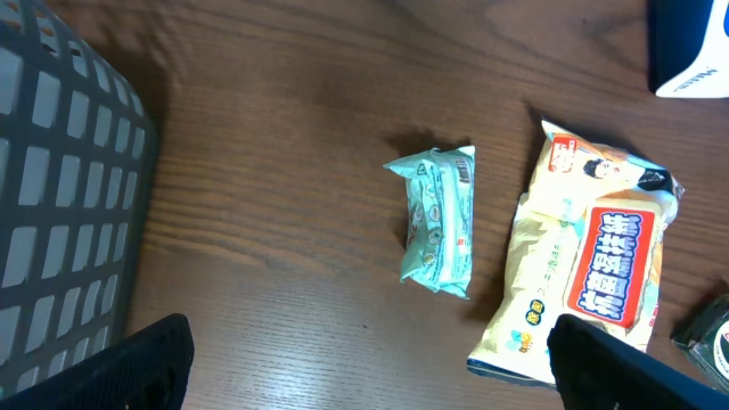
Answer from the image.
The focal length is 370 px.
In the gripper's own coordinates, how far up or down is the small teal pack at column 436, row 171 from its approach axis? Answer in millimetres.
down by 28 mm

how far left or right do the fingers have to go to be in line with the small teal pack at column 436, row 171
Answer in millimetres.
right by 53 mm

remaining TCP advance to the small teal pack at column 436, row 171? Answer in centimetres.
approx. 19.3 cm

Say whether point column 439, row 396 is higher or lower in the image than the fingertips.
lower

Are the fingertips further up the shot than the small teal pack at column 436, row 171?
no

